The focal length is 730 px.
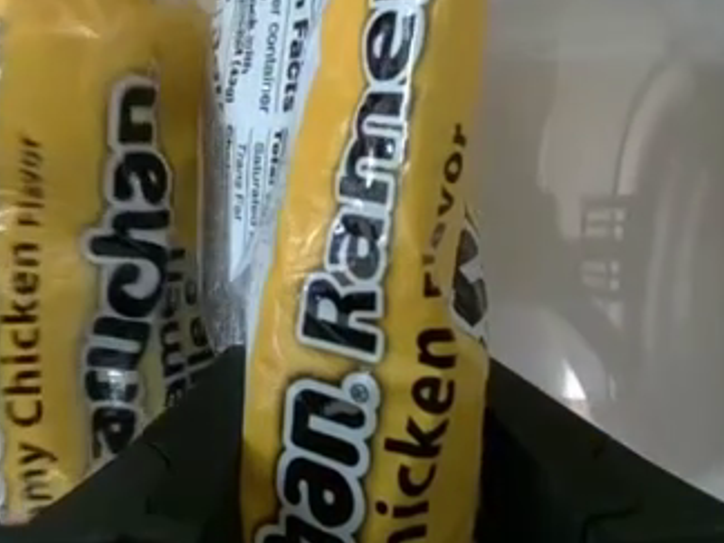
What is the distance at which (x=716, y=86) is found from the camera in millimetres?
184

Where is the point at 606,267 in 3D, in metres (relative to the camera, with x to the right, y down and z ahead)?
(0.063, -0.001, 0.196)

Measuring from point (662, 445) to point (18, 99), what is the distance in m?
0.181

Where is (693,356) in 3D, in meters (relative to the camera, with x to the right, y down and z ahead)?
(0.086, 0.022, 0.197)

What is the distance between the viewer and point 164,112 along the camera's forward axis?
0.114 metres

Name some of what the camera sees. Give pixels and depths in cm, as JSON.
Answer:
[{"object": "yellow packet", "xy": [351, 278], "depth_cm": 6.7}]

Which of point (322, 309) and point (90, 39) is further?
point (90, 39)

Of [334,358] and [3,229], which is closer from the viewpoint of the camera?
[334,358]

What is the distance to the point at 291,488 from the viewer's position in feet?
0.224

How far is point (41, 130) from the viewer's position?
10.4 cm

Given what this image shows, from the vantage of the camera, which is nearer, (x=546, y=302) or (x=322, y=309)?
(x=322, y=309)

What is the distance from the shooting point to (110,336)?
0.113m

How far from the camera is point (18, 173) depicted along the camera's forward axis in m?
0.105

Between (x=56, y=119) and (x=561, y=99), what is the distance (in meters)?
0.130

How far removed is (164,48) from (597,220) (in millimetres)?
125

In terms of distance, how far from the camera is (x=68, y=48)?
10.3 cm

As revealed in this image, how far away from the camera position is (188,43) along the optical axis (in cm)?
11.6

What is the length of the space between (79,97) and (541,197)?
12.7 centimetres
